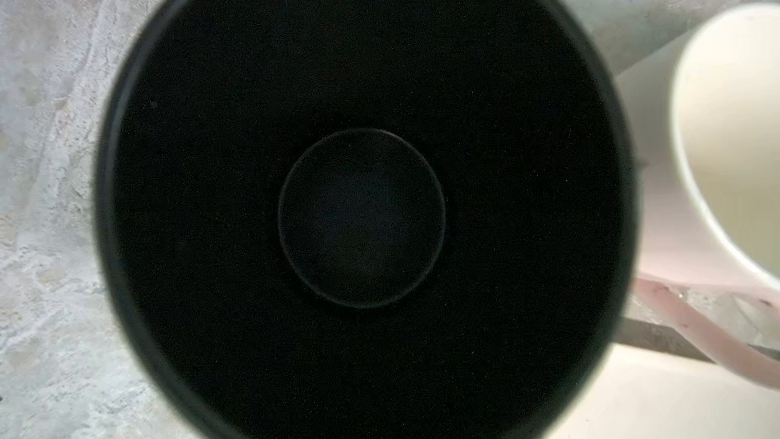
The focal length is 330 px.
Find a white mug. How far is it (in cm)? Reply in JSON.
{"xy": [708, 227], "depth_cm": 8.7}
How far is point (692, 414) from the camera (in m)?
0.18
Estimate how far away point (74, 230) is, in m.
0.16
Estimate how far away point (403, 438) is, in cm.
6.2
